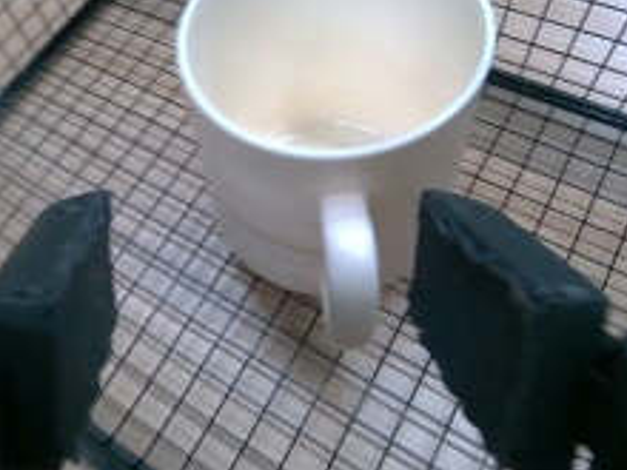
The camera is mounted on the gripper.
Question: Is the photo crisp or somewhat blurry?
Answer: Somewhat blurry

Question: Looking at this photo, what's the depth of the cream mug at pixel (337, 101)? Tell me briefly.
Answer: 0.232 m or so.

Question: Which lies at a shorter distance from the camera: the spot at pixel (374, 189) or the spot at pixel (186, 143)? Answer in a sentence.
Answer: That would be the spot at pixel (374, 189).

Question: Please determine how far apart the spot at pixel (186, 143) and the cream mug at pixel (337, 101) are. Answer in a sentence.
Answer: That's roughly 0.072 m.

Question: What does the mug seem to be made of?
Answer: Glazed ceramic

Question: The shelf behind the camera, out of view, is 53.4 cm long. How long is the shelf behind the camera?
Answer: 53.4 cm

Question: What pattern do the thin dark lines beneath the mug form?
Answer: A grid or mesh

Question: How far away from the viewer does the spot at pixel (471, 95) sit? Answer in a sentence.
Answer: That's 0.149 m.

